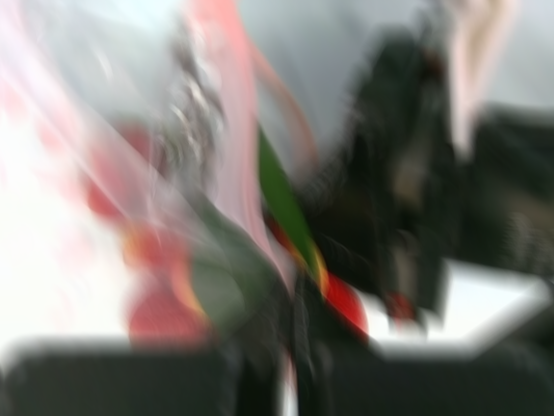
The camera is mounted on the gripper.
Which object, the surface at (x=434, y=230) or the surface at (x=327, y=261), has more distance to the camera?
the surface at (x=327, y=261)
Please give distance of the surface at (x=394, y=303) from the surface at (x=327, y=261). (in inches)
~1.2 in
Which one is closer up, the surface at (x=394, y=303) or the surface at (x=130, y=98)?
the surface at (x=394, y=303)
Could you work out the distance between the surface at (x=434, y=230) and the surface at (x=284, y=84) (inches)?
~5.5 in
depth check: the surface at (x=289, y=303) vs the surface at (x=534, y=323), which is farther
the surface at (x=534, y=323)
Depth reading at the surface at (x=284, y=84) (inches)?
~9.0 in
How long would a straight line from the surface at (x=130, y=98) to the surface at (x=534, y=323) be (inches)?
~10.4 in
